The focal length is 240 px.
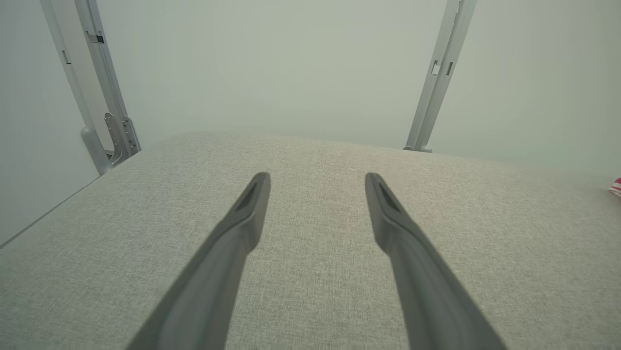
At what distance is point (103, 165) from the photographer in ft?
2.189

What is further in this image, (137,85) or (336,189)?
(137,85)

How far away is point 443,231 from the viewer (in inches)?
9.80

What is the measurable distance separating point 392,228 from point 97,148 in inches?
33.35

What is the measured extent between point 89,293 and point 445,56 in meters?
0.788

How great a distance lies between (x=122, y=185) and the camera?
11.17 inches

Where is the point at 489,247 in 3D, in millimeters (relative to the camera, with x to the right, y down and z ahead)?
(182, 80, 236)

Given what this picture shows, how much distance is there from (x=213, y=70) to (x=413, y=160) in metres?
0.582

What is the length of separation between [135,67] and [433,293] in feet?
2.864

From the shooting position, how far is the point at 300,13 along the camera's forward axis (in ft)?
1.904

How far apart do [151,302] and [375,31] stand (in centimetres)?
67.4

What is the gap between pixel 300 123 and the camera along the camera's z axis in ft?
2.374

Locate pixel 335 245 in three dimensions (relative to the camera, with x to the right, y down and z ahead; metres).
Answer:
(0.023, 0.073, 0.225)

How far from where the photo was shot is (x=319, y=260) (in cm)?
21.0

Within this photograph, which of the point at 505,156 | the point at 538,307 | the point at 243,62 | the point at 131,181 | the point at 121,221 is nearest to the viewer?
the point at 538,307

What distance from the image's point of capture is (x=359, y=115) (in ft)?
2.296

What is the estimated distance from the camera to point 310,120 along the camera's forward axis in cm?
71.7

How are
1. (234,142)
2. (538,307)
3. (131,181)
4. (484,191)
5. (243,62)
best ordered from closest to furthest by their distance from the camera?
(538,307) → (131,181) → (484,191) → (234,142) → (243,62)

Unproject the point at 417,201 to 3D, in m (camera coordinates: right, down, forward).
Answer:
(0.131, 0.040, 0.288)

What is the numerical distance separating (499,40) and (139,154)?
83.2cm

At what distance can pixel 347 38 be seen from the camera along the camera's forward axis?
1.976 ft

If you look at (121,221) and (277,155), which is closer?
(121,221)

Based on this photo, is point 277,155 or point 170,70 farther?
point 170,70
